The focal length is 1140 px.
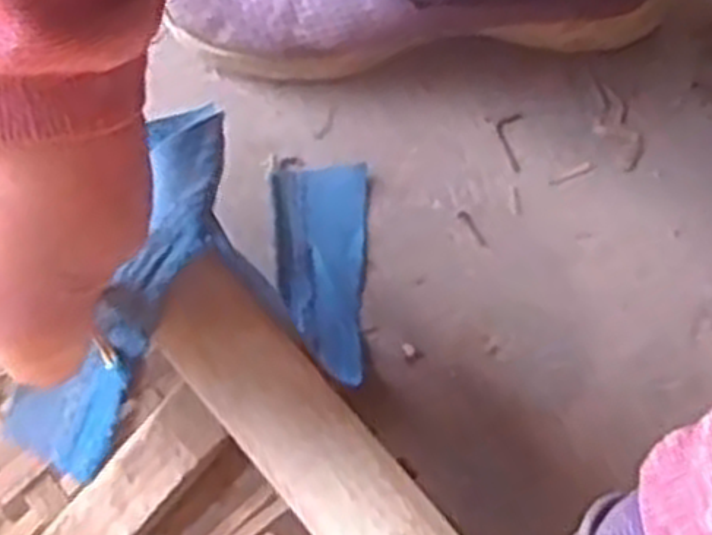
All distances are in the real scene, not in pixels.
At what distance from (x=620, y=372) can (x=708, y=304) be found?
5.7cm

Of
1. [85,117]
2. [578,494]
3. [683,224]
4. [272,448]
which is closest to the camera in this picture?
[85,117]

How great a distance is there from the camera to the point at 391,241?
0.549 metres

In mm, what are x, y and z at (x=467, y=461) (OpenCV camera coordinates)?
(50, 87, 514)

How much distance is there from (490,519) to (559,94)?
215mm

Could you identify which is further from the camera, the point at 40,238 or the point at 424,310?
the point at 424,310

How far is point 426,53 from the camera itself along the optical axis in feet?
1.888

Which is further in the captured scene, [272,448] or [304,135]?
[304,135]

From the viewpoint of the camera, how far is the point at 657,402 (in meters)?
0.519

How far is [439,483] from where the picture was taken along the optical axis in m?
0.510

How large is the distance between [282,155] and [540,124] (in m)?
0.129

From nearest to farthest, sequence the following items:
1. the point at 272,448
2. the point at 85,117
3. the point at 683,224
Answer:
the point at 85,117, the point at 272,448, the point at 683,224

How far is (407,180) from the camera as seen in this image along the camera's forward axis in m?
0.558

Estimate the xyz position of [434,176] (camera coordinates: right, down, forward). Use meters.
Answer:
(0.039, -0.045, 0.559)

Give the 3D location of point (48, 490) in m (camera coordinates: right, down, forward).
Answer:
(-0.102, 0.074, 0.388)

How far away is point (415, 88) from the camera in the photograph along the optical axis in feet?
1.881

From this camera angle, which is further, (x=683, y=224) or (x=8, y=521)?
(x=683, y=224)

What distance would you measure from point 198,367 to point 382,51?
24.3 centimetres

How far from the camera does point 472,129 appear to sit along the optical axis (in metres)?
0.567

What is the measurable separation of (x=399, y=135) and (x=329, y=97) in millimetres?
40

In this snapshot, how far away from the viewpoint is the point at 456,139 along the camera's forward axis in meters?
0.564

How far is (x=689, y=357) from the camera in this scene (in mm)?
529
